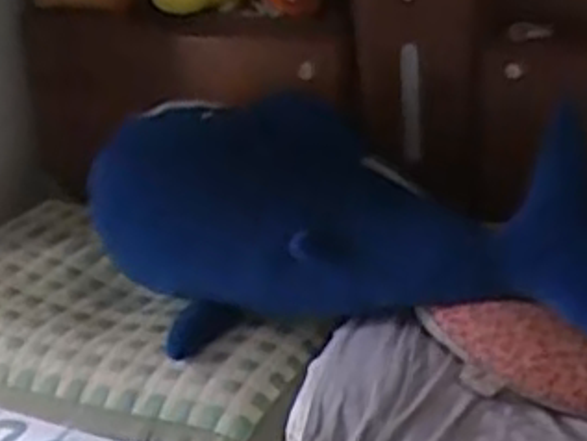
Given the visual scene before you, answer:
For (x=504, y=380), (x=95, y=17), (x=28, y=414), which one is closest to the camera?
(x=504, y=380)

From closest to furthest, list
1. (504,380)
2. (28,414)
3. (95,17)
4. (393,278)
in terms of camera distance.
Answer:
(504,380) < (393,278) < (28,414) < (95,17)

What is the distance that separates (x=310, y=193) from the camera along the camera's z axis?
1428 mm

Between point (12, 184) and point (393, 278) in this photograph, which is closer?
point (393, 278)

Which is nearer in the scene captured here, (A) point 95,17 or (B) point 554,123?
(B) point 554,123

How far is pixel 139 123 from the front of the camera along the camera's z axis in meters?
1.549

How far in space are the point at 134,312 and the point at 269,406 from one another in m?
0.294

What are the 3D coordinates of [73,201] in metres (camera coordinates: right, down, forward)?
(-0.372, -0.033, 1.838)

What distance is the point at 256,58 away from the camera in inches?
62.68

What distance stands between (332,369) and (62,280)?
50.7 cm

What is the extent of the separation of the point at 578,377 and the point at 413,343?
21.2cm

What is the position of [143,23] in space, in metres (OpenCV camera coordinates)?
(-0.229, -0.302, 1.660)

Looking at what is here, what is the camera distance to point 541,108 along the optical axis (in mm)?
1403

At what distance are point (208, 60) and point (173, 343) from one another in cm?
46.8

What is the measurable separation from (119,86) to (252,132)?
400 millimetres

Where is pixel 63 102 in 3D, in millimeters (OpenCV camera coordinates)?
(-374, -192, 1774)

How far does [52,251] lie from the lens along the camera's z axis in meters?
1.683

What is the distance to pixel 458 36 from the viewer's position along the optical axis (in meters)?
1.428

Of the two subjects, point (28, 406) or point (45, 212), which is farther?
point (45, 212)

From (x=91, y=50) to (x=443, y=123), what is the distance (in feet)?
1.948

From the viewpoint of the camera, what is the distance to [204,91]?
1.688 m

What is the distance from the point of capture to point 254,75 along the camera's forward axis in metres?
1.615

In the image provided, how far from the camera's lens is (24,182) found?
184.5cm
